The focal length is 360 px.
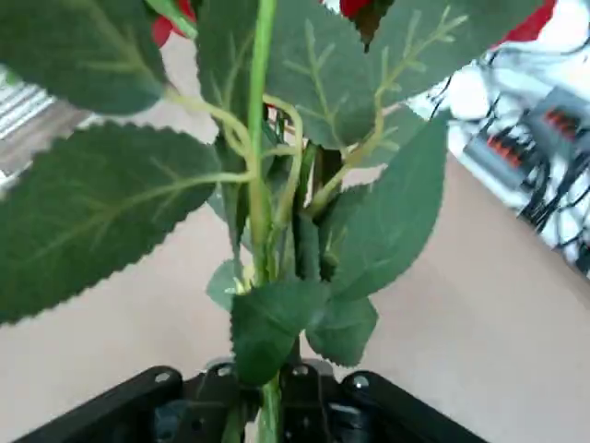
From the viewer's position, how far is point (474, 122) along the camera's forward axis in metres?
0.56

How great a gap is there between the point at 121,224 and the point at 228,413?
0.05m

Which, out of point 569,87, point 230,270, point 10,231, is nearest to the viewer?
point 10,231

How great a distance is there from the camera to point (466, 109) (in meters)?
0.57

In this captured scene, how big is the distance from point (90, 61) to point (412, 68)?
82mm

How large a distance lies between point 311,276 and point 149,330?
1.556 feet

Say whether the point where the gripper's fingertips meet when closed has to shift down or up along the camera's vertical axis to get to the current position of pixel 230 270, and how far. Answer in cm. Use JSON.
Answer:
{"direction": "up", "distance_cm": 3.2}

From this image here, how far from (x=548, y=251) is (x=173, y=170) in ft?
1.92

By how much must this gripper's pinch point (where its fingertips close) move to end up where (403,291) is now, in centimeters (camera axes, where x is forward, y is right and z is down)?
(35.5, 16.1, 4.2)

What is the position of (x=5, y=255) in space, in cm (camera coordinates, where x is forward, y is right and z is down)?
(7.1, -5.9, 0.6)

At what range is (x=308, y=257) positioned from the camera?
0.11 meters

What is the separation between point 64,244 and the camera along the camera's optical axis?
0.254 feet

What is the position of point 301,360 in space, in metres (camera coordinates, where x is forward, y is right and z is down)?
(0.118, 0.002, 0.044)

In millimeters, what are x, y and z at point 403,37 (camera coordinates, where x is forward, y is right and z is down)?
(96, 29, -51)

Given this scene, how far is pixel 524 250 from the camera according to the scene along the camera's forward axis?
20.41 inches

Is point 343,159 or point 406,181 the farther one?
point 343,159

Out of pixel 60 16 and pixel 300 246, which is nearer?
pixel 60 16

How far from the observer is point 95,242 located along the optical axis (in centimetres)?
8.1

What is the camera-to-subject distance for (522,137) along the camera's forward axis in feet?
1.75

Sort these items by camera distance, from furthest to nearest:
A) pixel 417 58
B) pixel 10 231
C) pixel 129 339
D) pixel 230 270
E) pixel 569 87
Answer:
pixel 569 87
pixel 129 339
pixel 230 270
pixel 417 58
pixel 10 231

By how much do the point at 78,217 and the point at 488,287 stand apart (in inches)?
21.46

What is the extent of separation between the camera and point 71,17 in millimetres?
75

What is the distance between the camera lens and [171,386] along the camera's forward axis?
0.333 ft

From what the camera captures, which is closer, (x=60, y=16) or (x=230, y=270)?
(x=60, y=16)

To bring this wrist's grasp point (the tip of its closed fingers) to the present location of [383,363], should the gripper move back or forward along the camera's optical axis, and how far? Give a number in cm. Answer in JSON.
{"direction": "forward", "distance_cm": 33.6}

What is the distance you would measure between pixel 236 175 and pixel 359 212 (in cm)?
3.5

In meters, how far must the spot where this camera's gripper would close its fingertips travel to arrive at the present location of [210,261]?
0.39
